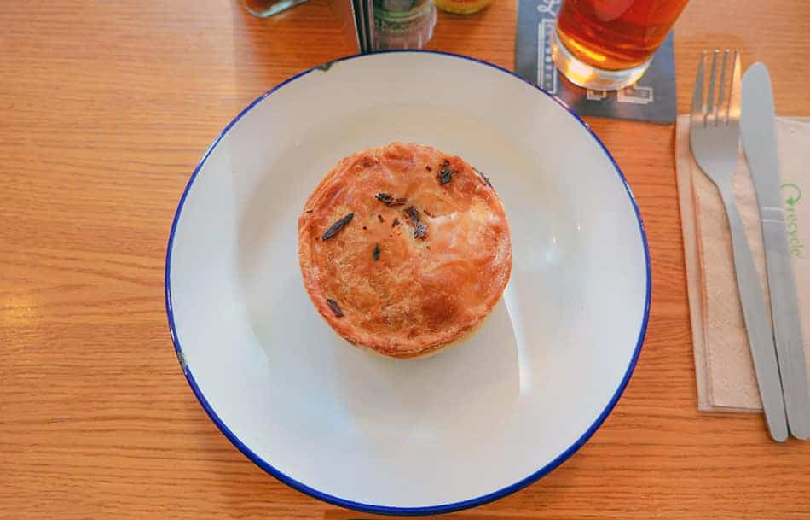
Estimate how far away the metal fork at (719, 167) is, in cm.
42.6
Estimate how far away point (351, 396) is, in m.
0.402
